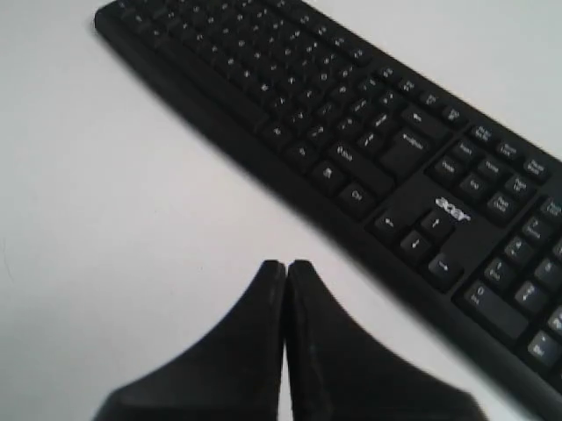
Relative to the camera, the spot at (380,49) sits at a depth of 333 mm.
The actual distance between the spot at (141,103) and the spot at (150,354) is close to 187 mm.
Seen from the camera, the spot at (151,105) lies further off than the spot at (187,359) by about 266 mm.
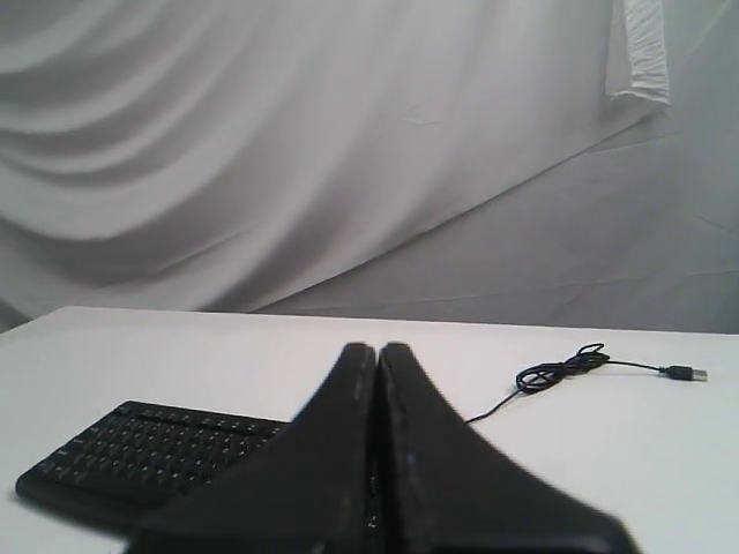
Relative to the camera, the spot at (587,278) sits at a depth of 1058 mm.
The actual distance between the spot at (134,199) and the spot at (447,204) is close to 730 mm.
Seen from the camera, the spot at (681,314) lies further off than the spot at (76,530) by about 541 mm.
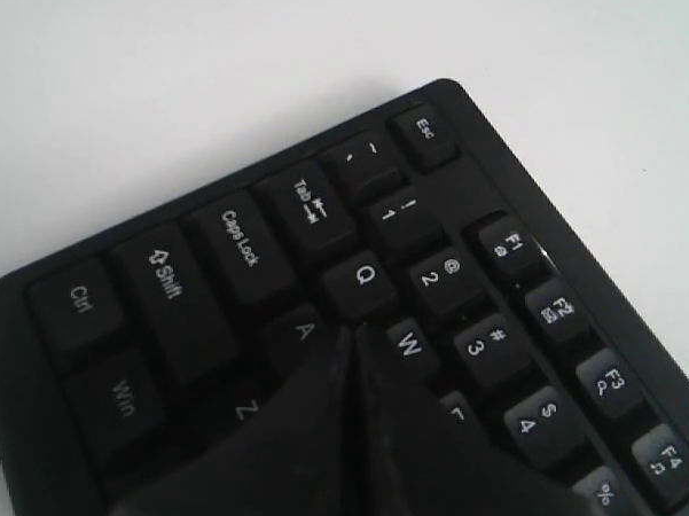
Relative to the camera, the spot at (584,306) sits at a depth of 137 mm.
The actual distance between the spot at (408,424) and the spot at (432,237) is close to 70 mm.
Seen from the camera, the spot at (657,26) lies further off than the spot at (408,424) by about 127 mm.
